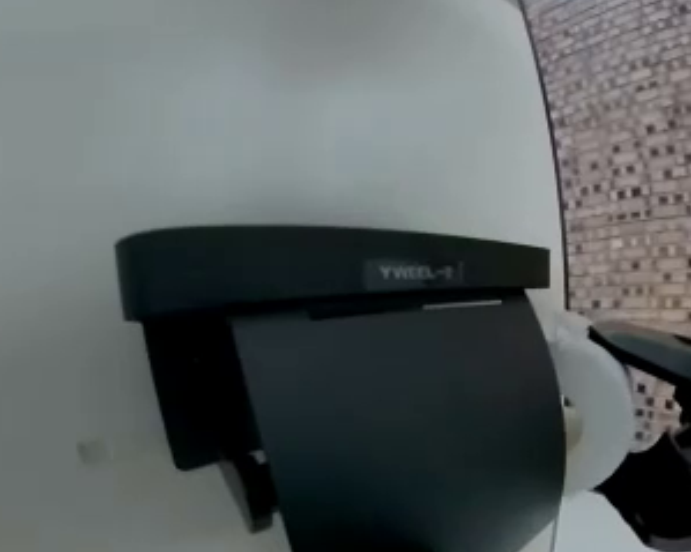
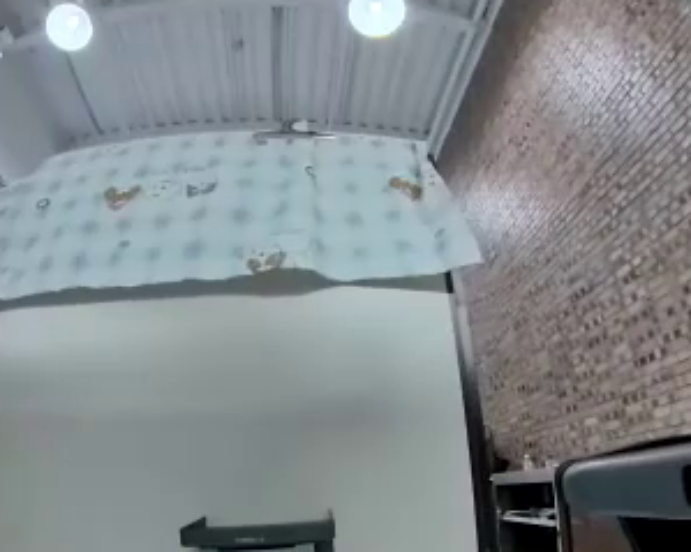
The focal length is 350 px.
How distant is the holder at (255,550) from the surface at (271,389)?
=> Around 23.9 cm
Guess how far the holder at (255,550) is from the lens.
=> Around 29.0 cm
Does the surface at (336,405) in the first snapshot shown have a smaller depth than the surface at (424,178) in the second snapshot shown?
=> Yes
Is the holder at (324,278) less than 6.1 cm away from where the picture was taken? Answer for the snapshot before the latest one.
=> No
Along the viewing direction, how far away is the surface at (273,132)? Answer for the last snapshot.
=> Around 82.2 cm
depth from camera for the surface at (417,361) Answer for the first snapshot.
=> Around 10.1 cm
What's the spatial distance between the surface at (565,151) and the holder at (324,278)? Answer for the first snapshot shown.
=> Around 219.3 cm
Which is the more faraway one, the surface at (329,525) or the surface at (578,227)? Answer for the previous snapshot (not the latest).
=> The surface at (578,227)
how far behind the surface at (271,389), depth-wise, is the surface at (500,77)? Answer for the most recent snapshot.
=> Around 290.1 cm
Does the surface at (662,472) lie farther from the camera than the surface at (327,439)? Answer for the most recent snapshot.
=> No
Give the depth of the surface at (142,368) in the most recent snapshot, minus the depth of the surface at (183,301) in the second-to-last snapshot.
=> 42.4 cm
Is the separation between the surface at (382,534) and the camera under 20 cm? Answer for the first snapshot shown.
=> Yes
